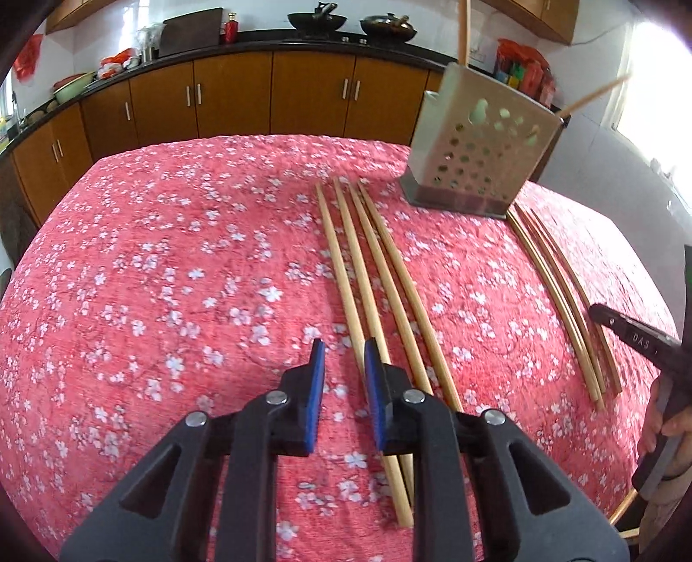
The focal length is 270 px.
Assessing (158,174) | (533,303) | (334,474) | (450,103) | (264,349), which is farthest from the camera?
(158,174)

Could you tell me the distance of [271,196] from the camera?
0.732ft

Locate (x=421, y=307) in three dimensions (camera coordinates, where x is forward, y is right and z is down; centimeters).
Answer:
(16.2, 4.8, 1.6)

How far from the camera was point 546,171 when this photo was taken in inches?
57.07

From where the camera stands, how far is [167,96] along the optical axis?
0.82 m

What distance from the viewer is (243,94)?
947mm

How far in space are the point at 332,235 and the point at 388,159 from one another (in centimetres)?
17.2

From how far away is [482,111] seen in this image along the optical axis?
162 mm

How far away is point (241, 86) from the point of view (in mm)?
912

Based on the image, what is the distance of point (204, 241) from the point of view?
178mm

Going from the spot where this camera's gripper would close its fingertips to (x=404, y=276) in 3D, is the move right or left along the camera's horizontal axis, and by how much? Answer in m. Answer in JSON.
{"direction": "right", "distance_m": 0.041}

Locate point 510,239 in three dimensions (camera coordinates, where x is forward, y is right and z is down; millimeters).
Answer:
(243, 177, -46)

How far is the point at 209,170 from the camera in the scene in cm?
24.1

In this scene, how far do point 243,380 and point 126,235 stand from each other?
0.17 metres

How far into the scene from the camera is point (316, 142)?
0.999 feet

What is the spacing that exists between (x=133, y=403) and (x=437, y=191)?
0.947ft

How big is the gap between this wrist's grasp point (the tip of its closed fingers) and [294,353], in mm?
28

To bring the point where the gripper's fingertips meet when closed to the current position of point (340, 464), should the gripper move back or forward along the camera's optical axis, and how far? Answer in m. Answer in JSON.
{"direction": "back", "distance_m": 0.027}

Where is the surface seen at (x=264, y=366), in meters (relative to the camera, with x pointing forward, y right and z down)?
(0.130, -0.042, 0.044)

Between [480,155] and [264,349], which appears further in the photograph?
[480,155]

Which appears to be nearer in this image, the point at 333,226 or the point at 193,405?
the point at 193,405

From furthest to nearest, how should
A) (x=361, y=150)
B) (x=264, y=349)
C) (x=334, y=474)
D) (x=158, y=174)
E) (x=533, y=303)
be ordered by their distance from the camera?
(x=361, y=150) > (x=158, y=174) > (x=533, y=303) > (x=264, y=349) > (x=334, y=474)

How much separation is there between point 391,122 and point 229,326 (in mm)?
1392

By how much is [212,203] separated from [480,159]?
24.6 centimetres

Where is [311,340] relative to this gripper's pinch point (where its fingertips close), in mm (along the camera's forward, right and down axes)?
(14, -18, -3)

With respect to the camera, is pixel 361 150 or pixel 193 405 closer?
pixel 193 405

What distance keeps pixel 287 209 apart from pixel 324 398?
154 mm
